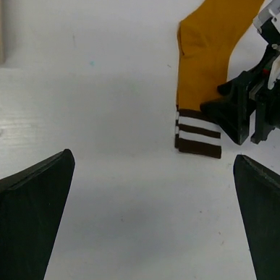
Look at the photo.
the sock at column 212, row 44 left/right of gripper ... right
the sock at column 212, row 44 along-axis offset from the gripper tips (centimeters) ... 27.7
